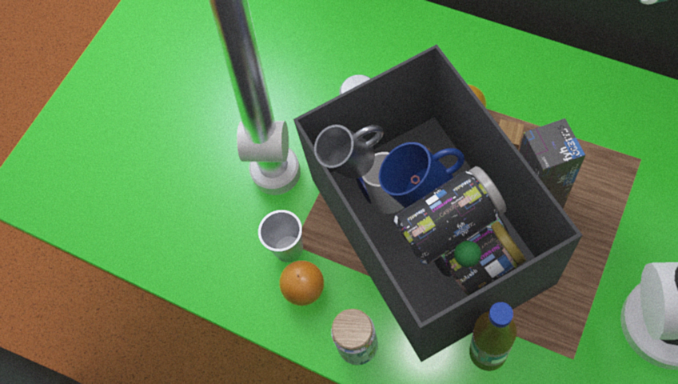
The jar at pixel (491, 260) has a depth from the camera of 43 inches.
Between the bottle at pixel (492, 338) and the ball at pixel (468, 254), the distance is 5 inches.
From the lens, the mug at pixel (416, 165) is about 45 inches away.
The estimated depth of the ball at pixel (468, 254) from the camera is 42 inches.
